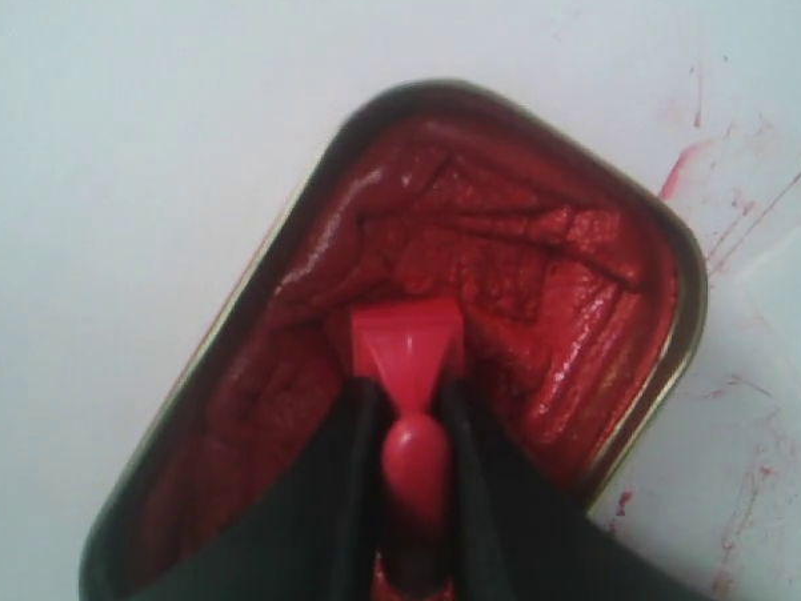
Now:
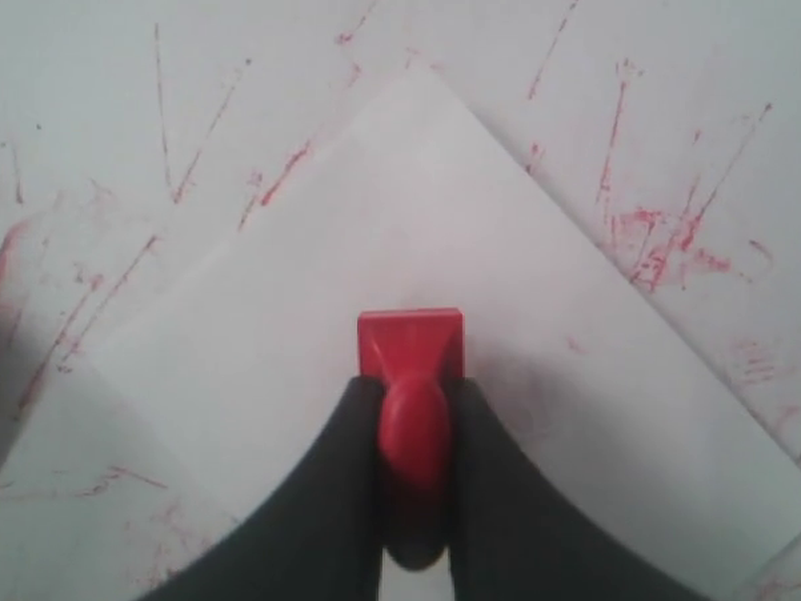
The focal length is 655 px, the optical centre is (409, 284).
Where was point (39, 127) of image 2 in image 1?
[724, 53]
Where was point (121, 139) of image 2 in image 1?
[791, 79]
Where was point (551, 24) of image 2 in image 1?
out of view
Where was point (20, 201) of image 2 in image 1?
[697, 126]
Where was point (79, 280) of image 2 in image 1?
[734, 204]
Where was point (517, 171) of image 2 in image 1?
out of view
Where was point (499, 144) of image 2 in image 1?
out of view
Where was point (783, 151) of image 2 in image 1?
out of view
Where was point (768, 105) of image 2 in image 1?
out of view
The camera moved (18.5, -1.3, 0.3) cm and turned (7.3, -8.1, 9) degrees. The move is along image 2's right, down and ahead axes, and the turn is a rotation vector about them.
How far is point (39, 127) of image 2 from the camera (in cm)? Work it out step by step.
Same point in image 1: (724, 53)
Lens distortion: small
With the camera's turn undone = (724, 53) rotated by (-7.3, 8.1, -9) degrees = (794, 75)
Parallax in x = 794 - 39 = 755 px
Pixels from centre = 794 - 409 = 385 px
Depth = (focal length * move right - pixels from centre * move ahead) / parallax = (655 * 18.5 - 385 * 0.3) / 755 = (12117.5 - 115.5) / 755 = 12002 / 755 = 15.9 cm
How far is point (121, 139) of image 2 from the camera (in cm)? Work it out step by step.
Same point in image 1: (791, 79)
Lens distortion: small
With the camera's turn undone = (791, 79) rotated by (-7.3, 8.1, -9) degrees = (874, 86)
Parallax in x = 874 - 121 = 753 px
Pixels from centre = 874 - 409 = 465 px
Depth = (focal length * move right - pixels from centre * move ahead) / parallax = (655 * 18.5 - 465 * 0.3) / 753 = (12117.5 - 139.5) / 753 = 11978 / 753 = 15.9 cm
